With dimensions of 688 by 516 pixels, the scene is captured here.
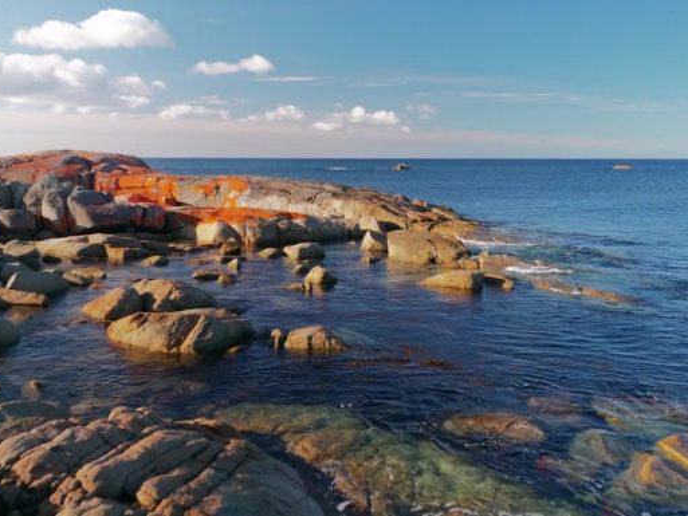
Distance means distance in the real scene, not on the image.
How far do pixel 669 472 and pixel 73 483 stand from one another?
11.4 meters

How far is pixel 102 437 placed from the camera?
10.4 meters

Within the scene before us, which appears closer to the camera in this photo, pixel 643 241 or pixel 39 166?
pixel 643 241

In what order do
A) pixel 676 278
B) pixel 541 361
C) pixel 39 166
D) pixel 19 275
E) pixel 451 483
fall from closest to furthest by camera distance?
1. pixel 451 483
2. pixel 541 361
3. pixel 19 275
4. pixel 676 278
5. pixel 39 166

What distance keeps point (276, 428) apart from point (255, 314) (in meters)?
10.4

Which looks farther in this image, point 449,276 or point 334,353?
point 449,276

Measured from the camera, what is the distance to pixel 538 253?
38.3m

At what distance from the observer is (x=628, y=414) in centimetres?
1456

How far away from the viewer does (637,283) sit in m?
29.9

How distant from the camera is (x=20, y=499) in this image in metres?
8.95

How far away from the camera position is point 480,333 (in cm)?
2144

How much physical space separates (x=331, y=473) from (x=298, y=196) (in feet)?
137

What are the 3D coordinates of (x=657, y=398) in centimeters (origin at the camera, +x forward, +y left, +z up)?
(1567, -866, -389)

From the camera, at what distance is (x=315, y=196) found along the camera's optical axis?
51835 mm

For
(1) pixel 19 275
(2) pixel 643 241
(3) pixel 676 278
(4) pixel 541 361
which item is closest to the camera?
(4) pixel 541 361

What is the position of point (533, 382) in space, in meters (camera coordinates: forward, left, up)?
(16.60, -5.53, -3.65)

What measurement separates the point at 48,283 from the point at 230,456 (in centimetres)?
1959

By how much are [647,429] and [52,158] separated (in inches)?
2513

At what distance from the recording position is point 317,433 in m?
13.2

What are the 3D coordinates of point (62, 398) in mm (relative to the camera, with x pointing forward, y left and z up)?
(15200, 7564, -3783)

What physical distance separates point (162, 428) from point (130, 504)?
7.25 feet

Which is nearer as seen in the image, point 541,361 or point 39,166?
point 541,361

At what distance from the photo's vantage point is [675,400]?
15626 millimetres
